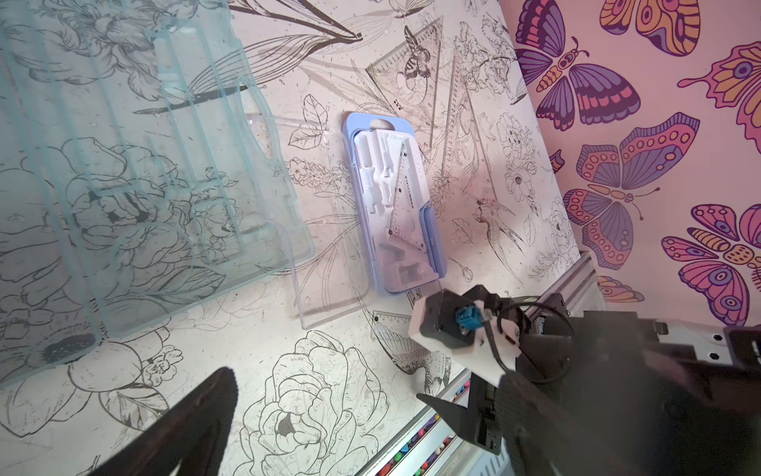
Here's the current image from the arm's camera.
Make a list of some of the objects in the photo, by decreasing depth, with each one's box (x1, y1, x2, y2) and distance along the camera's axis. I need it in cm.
1. clear triangle ruler: [440, 50, 497, 201], 41.8 cm
2. clear triangle ruler: [366, 17, 442, 151], 38.1 cm
3. blue plastic case: [343, 113, 447, 295], 31.9 cm
4. clear plastic lid: [249, 115, 375, 329], 26.5 cm
5. clear teal plastic tray: [0, 0, 314, 385], 19.6 cm

